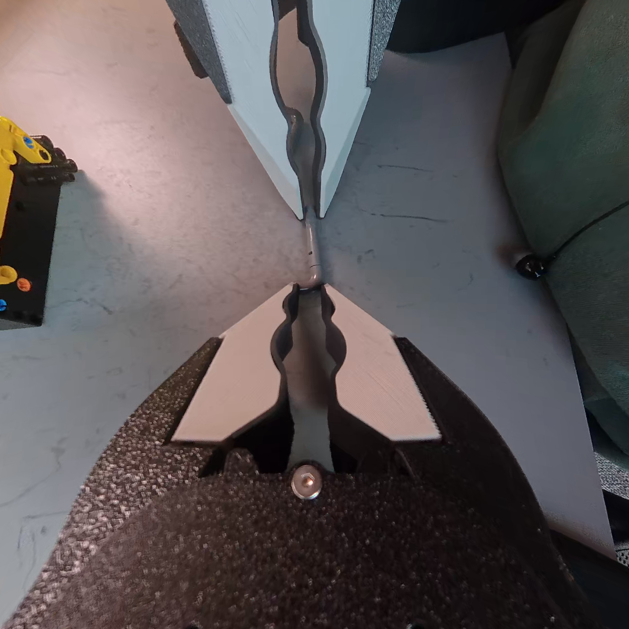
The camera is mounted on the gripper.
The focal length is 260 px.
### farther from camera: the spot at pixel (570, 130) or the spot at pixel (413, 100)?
the spot at pixel (413, 100)

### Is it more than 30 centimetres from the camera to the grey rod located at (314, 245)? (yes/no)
no

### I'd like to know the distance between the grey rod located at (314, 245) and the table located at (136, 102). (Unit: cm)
16.2 centimetres

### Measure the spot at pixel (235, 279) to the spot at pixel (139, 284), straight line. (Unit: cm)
5.5 centimetres

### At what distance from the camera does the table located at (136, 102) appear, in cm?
18.1 centimetres

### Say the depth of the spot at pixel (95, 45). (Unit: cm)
19.1 centimetres

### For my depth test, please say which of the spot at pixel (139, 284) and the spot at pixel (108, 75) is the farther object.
the spot at pixel (108, 75)

